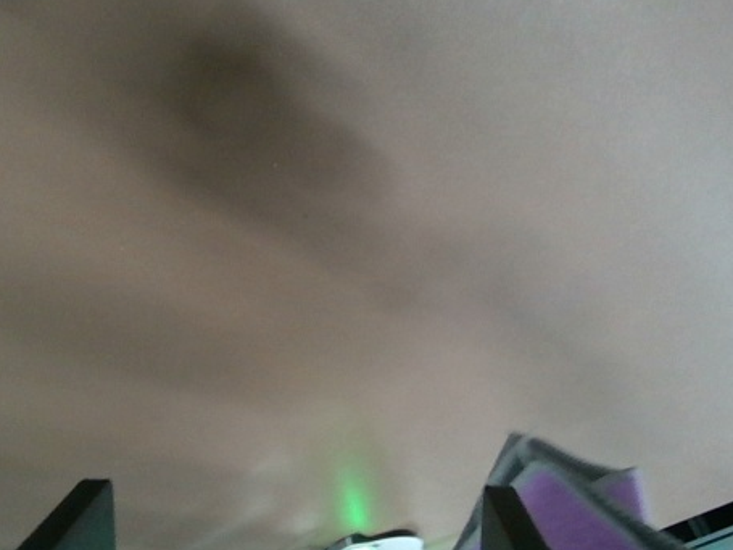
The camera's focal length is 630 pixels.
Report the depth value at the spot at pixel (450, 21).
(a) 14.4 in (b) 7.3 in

a

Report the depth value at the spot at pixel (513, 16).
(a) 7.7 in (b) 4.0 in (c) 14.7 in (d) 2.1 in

c

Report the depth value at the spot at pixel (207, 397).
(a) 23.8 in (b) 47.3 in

a

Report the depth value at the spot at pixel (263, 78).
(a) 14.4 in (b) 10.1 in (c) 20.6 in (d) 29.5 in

a

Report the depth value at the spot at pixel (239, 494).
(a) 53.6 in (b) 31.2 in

b

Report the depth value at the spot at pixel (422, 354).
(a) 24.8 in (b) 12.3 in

a

